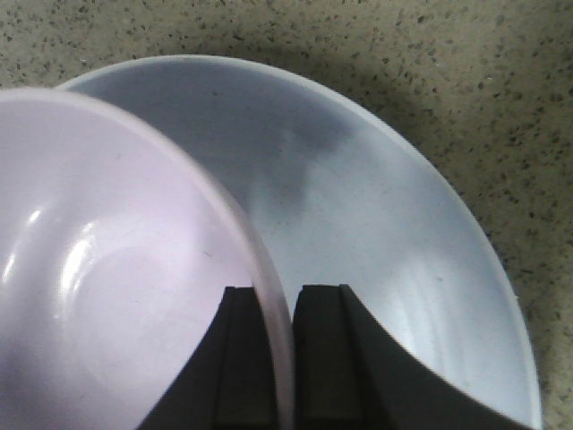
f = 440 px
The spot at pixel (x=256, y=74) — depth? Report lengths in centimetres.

14.4 centimetres

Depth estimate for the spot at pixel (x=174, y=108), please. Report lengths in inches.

6.2 inches

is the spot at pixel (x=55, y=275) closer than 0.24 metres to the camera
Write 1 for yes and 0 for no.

1

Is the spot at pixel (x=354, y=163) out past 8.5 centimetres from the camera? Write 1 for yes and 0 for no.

1

